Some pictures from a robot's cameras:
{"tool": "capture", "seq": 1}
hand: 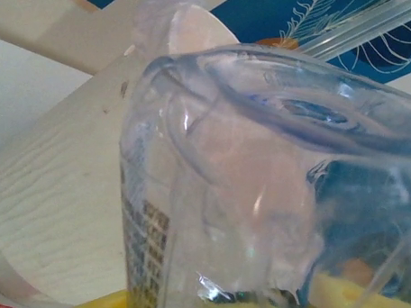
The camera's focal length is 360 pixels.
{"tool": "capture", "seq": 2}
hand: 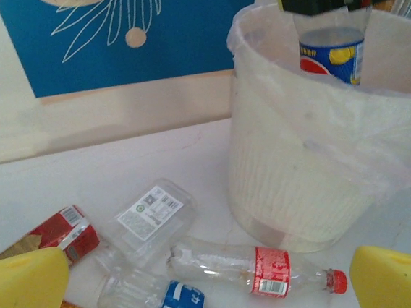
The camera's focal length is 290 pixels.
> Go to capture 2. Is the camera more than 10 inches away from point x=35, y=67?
yes
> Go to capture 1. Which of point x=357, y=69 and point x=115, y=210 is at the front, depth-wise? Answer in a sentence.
Of point x=115, y=210 and point x=357, y=69, the one nearer the lens is point x=115, y=210.
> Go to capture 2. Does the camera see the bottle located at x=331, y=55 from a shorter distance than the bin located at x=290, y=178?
yes
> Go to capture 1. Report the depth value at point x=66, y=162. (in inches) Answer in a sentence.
As far as I can tell, point x=66, y=162 is 11.5 inches from the camera.
